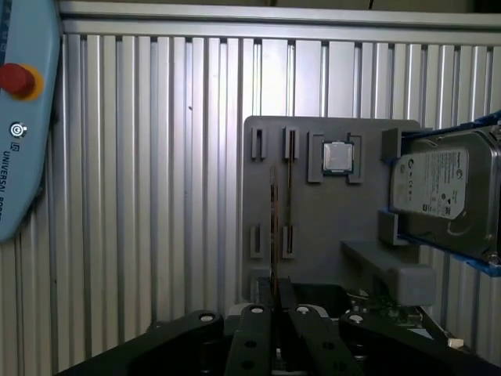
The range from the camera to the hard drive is 26 centimetres.
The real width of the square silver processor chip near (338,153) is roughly 3 centimetres.
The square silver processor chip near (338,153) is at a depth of 34 centimetres.
